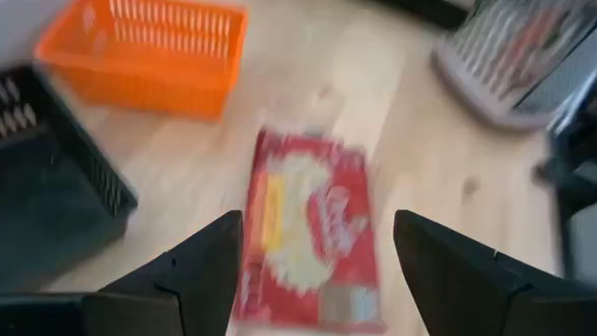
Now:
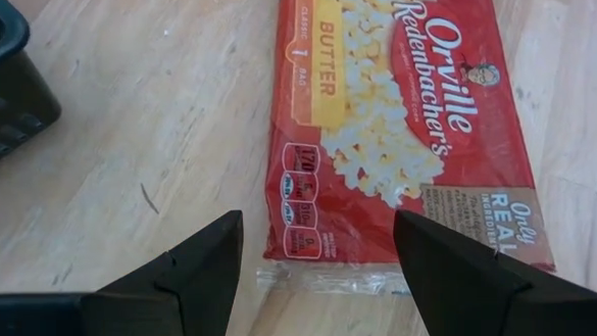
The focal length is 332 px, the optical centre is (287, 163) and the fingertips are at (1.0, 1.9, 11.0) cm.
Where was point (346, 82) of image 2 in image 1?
[281, 227]
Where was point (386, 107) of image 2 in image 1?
[303, 238]
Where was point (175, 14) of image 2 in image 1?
[191, 179]
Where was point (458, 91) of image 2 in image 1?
[343, 231]
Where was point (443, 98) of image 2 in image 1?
[334, 235]
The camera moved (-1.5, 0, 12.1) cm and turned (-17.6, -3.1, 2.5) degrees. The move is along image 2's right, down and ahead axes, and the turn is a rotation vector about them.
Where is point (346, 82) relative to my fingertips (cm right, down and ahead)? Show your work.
Match in image 1: (281, 227)
Lens distortion: small
Without the rotation = (281, 227) rotated by (17.6, 3.1, -2.5) degrees = (300, 124)
Parallax in x = 300 - 346 = -46 px
Pixels from centre = 300 - 287 = 13 px
Depth = (focal length * move right - pixels from centre * move ahead) / parallax = (332 * (-1.5) - 13 * 12.1) / (-46) = (-498 - 157.3) / (-46) = -655.3 / (-46) = 14.2 cm
Right of the camera = (x - centre x) * depth / focal length = (346 - 287) * 14.2 / 332 = 2.5 cm
Down from the camera = (y - centre y) * depth / focal length = (82 - 163) * 14.2 / 332 = -3.5 cm
Offset = (right, down, depth) - fingertips = (2.5, -3.5, 14.2) - (1.0, 1.9, 11.0) = (1.5, -5.4, 3.2) cm
Would the fingertips close on that exact spot? no
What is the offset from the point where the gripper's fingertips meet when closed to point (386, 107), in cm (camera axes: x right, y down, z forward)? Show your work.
Match in image 1: (303, 238)
Lens distortion: small
Without the rotation = (303, 238) rotated by (17.6, 3.1, -2.5) degrees = (322, 134)
Parallax in x = 322 - 386 = -64 px
Pixels from centre = 322 - 287 = 35 px
Depth = (focal length * move right - pixels from centre * move ahead) / parallax = (332 * (-1.5) - 35 * 12.1) / (-64) = (-498 - 423.5) / (-64) = -921.5 / (-64) = 14.4 cm
Right of the camera = (x - centre x) * depth / focal length = (386 - 287) * 14.4 / 332 = 4.3 cm
Down from the camera = (y - centre y) * depth / focal length = (107 - 163) * 14.4 / 332 = -2.4 cm
Offset = (right, down, depth) - fingertips = (4.3, -2.4, 14.4) - (1.0, 1.9, 11.0) = (3.3, -4.3, 3.4) cm
Would the fingertips close on that exact spot? no
